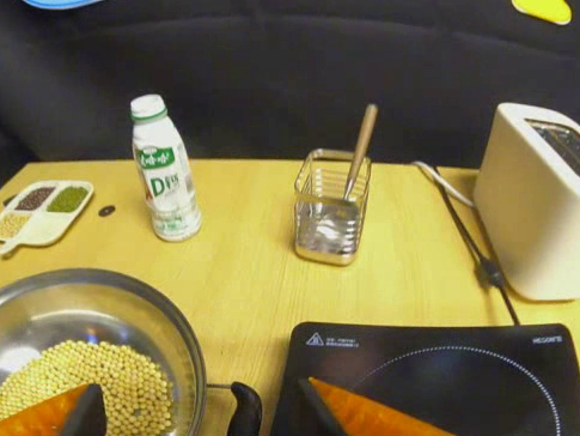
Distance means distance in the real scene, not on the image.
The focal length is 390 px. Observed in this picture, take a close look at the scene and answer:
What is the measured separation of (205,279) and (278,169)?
10.75 inches

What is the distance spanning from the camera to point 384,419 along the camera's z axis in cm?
11.6

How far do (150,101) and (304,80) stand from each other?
36.0 centimetres

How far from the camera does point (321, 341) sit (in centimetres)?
30.7

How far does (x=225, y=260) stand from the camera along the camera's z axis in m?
0.470

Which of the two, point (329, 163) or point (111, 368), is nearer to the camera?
point (111, 368)

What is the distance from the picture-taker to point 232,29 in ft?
1.962

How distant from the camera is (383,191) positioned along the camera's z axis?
580 millimetres

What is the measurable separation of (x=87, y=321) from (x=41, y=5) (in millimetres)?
634

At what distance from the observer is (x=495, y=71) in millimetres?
639

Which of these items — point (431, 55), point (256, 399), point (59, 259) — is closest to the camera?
point (256, 399)

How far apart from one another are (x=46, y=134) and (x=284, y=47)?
1.720 feet

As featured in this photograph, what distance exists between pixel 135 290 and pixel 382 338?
0.217 meters

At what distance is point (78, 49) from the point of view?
0.584 metres

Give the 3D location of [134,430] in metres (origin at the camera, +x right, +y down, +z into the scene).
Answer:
(-0.116, 0.200, 0.253)

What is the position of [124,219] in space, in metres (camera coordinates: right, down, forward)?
(-0.245, 0.003, 0.538)

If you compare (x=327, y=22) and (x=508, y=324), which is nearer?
(x=508, y=324)

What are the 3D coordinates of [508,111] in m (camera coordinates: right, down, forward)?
(0.298, -0.152, 0.434)

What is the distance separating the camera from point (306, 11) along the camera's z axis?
0.580 metres

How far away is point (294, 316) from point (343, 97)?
1.583ft

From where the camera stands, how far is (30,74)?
0.582 m

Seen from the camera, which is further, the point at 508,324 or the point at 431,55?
the point at 431,55

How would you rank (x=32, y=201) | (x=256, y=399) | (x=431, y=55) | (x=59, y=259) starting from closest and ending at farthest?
(x=256, y=399) < (x=59, y=259) < (x=32, y=201) < (x=431, y=55)
